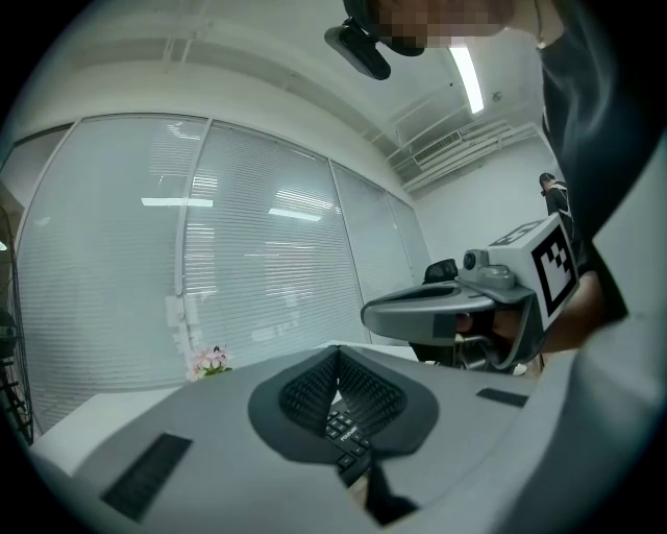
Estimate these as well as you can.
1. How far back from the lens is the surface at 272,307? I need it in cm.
The camera is 71.1 centimetres from the surface at 272,307.
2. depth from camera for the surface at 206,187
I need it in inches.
That's 24.1 inches.
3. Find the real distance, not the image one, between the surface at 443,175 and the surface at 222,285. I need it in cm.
My estimate is 323.2 centimetres.
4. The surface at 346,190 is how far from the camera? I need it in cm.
Close to 132.1 centimetres.
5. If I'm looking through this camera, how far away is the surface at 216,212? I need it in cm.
Depth: 63.2 centimetres.
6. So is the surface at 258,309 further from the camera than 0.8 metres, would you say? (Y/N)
N
